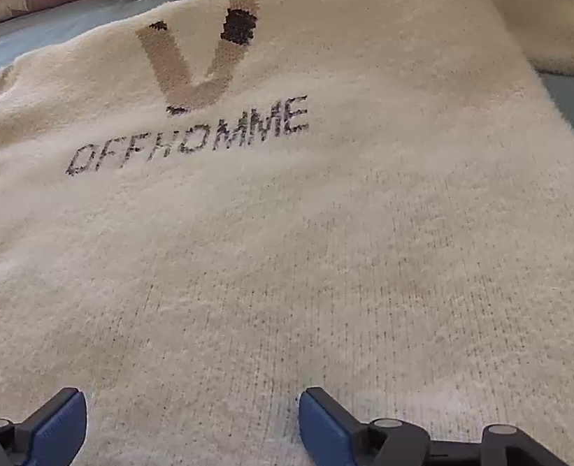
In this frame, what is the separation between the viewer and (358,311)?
0.634 ft

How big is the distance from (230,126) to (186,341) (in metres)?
0.163

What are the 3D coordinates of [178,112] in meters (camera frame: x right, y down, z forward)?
(-0.072, -0.083, 0.342)

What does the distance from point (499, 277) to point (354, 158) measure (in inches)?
4.03

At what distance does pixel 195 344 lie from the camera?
7.62 inches

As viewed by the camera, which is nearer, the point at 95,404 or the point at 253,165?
the point at 95,404

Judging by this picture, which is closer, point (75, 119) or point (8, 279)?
point (8, 279)

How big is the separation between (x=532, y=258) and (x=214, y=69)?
25.1cm

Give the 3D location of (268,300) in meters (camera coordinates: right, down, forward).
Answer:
(-0.007, 0.026, 0.205)

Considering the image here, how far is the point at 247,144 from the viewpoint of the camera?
29.5 centimetres

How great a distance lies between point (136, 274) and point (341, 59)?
0.627ft

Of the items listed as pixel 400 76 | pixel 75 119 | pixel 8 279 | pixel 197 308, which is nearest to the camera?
pixel 197 308

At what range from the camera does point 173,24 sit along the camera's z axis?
0.389m

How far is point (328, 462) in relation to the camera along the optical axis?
0.110m

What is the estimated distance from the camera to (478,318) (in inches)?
7.10

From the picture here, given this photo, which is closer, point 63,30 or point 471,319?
point 471,319

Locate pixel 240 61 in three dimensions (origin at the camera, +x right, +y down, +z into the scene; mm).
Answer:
(-29, -120, 349)

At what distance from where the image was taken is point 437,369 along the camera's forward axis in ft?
0.556

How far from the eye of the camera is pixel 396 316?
0.189 meters

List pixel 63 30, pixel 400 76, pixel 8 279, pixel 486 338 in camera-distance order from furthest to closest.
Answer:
pixel 63 30 → pixel 400 76 → pixel 8 279 → pixel 486 338

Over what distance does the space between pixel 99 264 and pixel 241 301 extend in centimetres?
7.9

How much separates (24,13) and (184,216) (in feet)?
3.316

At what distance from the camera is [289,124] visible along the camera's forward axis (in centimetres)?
29.6
